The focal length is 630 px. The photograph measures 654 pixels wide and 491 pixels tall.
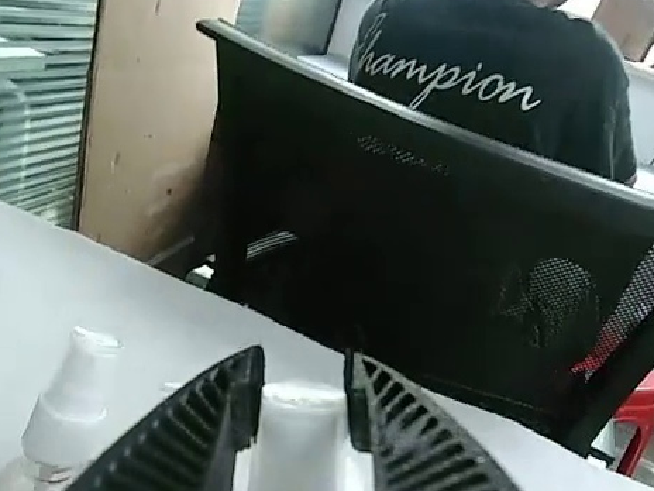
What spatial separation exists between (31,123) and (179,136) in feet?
1.422

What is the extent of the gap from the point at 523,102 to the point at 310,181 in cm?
31.0

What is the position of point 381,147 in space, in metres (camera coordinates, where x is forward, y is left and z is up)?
(0.549, -0.046, 0.084)

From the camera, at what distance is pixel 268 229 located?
0.655 m

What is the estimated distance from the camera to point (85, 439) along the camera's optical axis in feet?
0.681

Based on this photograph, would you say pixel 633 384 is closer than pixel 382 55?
Yes

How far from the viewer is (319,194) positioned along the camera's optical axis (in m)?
0.606

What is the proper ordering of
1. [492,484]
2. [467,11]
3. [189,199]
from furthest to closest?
[189,199], [467,11], [492,484]

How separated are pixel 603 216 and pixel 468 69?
0.339m

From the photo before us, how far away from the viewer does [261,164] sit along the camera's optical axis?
617 mm

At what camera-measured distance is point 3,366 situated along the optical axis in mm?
390

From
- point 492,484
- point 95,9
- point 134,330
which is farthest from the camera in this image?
point 95,9

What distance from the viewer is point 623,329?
21.22 inches

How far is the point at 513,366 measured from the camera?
1.997ft

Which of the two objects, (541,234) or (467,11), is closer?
(541,234)

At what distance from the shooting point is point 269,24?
171.7 centimetres

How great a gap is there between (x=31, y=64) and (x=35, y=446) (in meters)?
0.908

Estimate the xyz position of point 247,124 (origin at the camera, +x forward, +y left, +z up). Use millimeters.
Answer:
(601, 74, 112)

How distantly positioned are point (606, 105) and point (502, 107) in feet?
0.391

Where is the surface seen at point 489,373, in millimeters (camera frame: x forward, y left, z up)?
(624, -161, -126)

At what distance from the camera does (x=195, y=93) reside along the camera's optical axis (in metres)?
1.410

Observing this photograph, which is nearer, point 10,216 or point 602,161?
point 10,216

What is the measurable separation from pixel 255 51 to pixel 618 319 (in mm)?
380
